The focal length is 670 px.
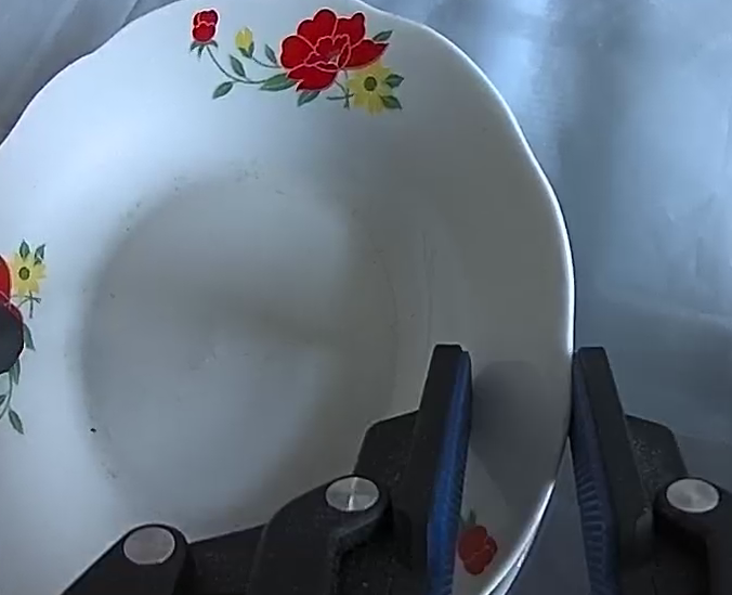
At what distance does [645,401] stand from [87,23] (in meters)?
0.262

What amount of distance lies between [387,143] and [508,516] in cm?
8.6

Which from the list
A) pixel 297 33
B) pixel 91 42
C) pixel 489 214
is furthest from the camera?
pixel 91 42

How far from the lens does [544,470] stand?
0.110 m

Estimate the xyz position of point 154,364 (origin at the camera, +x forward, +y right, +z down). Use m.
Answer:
(0.174, -0.058, 0.019)

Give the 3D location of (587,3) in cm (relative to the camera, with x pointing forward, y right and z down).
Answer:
(18.7, 6.8, -9.2)

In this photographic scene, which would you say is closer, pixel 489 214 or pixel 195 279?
pixel 489 214

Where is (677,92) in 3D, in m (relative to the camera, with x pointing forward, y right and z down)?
(0.170, 0.089, -0.058)

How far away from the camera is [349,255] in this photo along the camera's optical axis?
0.523 ft

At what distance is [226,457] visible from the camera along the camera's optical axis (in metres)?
0.162

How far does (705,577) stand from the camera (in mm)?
64

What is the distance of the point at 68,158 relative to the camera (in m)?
0.177

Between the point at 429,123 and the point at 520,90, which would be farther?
the point at 520,90

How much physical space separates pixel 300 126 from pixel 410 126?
33 millimetres

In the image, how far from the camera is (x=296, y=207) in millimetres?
167

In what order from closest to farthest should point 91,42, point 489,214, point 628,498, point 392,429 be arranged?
point 628,498
point 392,429
point 489,214
point 91,42

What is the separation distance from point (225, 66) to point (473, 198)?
79 millimetres

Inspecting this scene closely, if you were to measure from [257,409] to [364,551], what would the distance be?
0.087 meters

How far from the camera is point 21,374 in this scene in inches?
6.89

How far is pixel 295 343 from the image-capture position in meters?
0.162

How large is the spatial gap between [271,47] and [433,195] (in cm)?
5.9

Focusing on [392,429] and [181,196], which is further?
[181,196]

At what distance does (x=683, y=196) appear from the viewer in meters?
0.162
